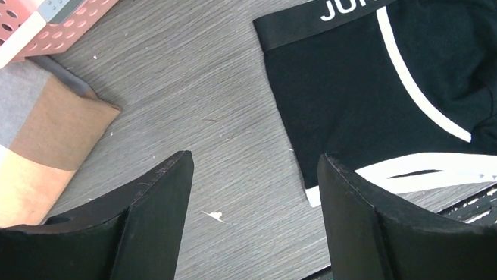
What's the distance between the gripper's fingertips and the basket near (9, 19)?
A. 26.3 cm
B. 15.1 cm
A
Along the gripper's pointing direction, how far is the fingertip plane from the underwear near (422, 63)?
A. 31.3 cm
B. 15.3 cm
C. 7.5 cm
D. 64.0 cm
B
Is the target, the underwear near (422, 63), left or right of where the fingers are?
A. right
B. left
A
